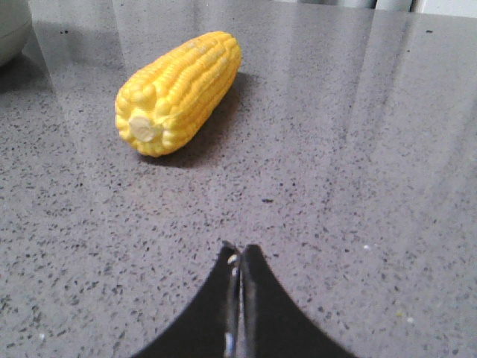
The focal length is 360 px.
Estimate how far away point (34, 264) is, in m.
0.165
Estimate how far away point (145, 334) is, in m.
0.141
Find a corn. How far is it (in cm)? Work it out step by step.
Position in the image: (165, 104)
Edge pixels: (153, 62), (207, 117)
Size in pixels = √((207 - 153)² + (117 - 62)²) = 77 px
Actual size ≈ 4.7 cm
Depth = focal length · actual size / size in pixels = 360 · 4.7 / 77 = 22.0 cm
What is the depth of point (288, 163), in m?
0.235
